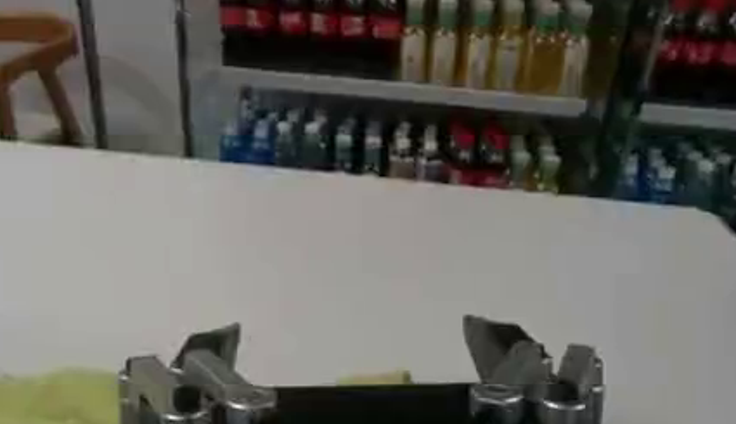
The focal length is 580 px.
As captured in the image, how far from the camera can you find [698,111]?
50.07 inches

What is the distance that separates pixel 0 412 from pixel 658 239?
578mm

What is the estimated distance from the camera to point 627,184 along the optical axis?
1.39 metres

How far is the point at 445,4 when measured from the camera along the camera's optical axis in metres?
1.28

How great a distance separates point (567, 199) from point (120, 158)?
527 millimetres

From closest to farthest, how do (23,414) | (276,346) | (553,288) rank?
(23,414) → (276,346) → (553,288)

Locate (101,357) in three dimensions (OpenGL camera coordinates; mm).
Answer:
(-180, -98, -377)

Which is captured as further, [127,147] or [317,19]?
[127,147]

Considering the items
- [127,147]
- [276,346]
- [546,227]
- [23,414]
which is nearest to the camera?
[23,414]

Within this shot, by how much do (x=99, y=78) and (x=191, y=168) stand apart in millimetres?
1630

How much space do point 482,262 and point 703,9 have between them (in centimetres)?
106.8

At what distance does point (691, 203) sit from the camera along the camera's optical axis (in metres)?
1.40

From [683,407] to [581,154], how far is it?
41.28 inches

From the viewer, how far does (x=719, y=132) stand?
4.919 ft

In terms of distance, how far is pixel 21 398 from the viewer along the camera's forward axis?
13.33 inches

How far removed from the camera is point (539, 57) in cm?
130.8

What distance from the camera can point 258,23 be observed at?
4.357 ft

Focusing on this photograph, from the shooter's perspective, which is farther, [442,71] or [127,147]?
[127,147]

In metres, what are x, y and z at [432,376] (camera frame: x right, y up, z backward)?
(0.043, -0.110, -0.387)

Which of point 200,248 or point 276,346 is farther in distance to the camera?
point 200,248

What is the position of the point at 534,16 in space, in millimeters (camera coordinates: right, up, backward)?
(363, 428, -1273)

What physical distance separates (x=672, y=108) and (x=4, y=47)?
1884mm

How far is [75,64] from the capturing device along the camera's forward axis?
2.04 m
